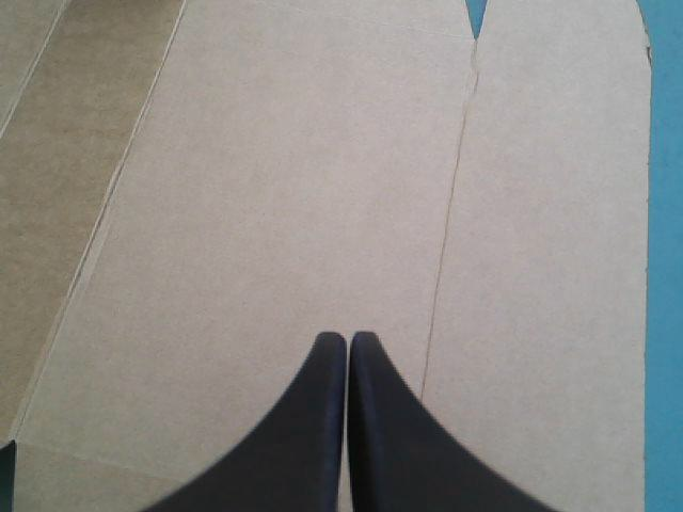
Query: What is the distance between the camera and the spot at pixel (x=381, y=270)? Answer in cm.
Result: Somewhere near 27.6 centimeters.
Query: Let me know the depth of the spot at pixel (x=407, y=180). Answer in cm.
Result: 29.4 centimeters from the camera.
Query: Estimate how far from the lens the spot at pixel (x=195, y=358) is. Answer in cm.
Result: Roughly 26.6 centimeters from the viewpoint.
